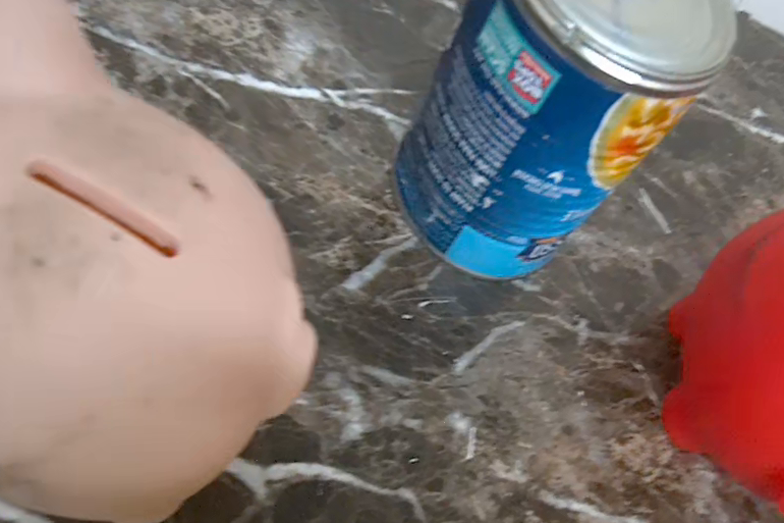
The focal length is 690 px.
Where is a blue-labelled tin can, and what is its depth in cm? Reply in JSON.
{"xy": [598, 22], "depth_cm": 20.3}
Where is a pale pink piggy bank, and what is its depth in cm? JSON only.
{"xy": [20, 261], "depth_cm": 13.1}
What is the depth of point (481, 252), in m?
0.278
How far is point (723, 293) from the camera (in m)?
0.265
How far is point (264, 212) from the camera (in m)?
0.171
